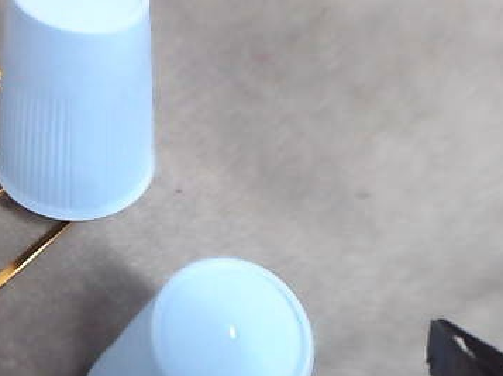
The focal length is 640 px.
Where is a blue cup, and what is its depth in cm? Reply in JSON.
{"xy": [75, 157], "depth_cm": 29.4}
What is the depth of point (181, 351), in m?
0.207
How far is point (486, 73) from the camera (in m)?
0.557
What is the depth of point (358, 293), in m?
0.395
